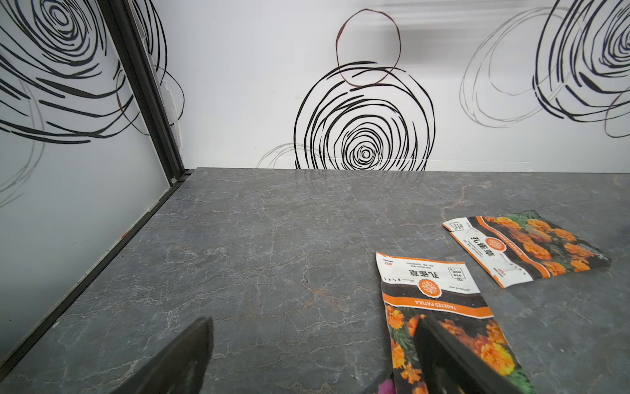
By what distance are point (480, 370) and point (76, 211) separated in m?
0.446

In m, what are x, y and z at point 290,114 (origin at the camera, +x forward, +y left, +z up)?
(0.476, 0.047, 0.173)

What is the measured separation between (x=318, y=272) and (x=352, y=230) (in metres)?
0.091

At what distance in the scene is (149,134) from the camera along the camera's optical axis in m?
0.443

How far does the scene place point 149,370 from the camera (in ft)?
0.210

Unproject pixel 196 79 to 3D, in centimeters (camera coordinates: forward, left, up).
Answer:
(44.6, 23.5, 22.8)

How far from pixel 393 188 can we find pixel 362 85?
0.205 m

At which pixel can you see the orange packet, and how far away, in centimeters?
[440,299], 23.8 centimeters

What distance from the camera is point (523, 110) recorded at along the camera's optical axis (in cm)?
46.3

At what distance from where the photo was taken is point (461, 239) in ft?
1.038

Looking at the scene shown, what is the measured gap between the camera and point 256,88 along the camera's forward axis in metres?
0.452

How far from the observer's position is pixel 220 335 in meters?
0.212

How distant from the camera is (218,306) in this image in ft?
0.772

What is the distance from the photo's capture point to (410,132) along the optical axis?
0.492 m

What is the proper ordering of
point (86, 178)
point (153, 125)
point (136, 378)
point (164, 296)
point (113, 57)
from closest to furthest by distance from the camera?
point (136, 378) < point (164, 296) < point (86, 178) < point (113, 57) < point (153, 125)

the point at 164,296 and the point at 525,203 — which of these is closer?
the point at 164,296

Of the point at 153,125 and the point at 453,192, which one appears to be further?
the point at 153,125

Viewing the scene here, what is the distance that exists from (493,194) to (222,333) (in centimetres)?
48.8
